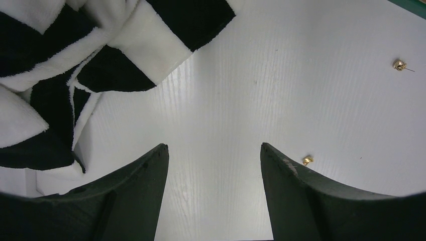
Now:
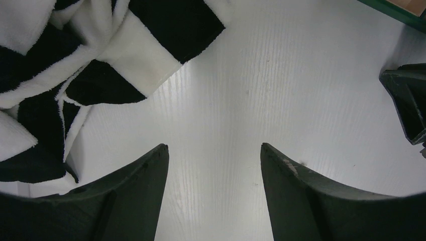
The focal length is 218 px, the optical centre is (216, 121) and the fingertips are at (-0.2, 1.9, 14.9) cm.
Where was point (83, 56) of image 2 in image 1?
[98, 39]
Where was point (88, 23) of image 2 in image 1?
[103, 6]
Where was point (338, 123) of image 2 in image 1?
[344, 115]
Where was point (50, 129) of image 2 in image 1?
[60, 116]
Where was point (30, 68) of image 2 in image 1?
[47, 48]
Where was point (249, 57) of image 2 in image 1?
[258, 46]
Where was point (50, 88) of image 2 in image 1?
[64, 71]
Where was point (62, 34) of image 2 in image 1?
[78, 15]
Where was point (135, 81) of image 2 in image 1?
[146, 68]
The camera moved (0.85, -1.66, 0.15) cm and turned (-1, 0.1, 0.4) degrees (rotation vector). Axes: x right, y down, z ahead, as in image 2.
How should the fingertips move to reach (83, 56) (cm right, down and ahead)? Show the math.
In image 1: (98, 39)
Lens distortion: small
With the camera's turn undone = (98, 39) rotated by (1, -0.1, -0.4) degrees = (96, 35)
Shift in y = 35 − 56 = -21 px
Pixels from centre = 35 − 121 = -86 px
Depth = (focal length × move down − pixels from centre × move ahead) / shift = (218 × (-1.66) − (-86) × 0.15) / (-21) = (-361.88 − (-12.9)) / (-21) = -348.98 / (-21) = 16.6 cm
Right of the camera = (x − centre x) × depth / focal length = (83 − 216) × 16.6 / 218 = -10.1 cm
Down from the camera = (y − centre y) × depth / focal length = (56 − 121) × 16.6 / 218 = -4.9 cm
From the fingertips = (right, down, depth) − fingertips = (-10.1, -4.9, 16.6) − (-0.2, 1.9, 14.9) = (-9.9, -6.8, 1.7) cm
If I closed now, would that point be between the fingertips? no
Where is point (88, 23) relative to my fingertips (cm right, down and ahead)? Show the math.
In image 1: (103, 6)
Lens distortion: small
With the camera's turn undone = (103, 6) rotated by (1, -0.1, -0.4) degrees = (101, 2)
Shift in y = 2 − 23 = -21 px
Pixels from centre = 2 − 121 = -119 px
Depth = (focal length × move down − pixels from centre × move ahead) / shift = (218 × (-1.66) − (-119) × 0.15) / (-21) = (-361.88 − (-17.85)) / (-21) = -344.03 / (-21) = 16.4 cm
Right of the camera = (x − centre x) × depth / focal length = (88 − 216) × 16.4 / 218 = -9.6 cm
Down from the camera = (y − centre y) × depth / focal length = (23 − 121) × 16.4 / 218 = -7.4 cm
From the fingertips = (right, down, depth) − fingertips = (-9.6, -7.4, 16.4) − (-0.2, 1.9, 14.9) = (-9.4, -9.3, 1.5) cm
If I closed now, would that point be between the fingertips? no
